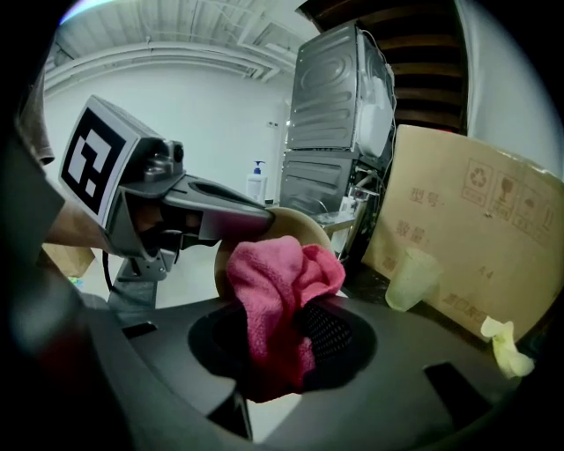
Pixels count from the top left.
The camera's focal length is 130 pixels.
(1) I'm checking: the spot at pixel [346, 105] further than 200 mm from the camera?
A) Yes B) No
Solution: A
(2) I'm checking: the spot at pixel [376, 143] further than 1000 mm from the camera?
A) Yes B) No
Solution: B
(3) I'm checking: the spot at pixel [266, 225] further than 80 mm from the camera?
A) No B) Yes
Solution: B
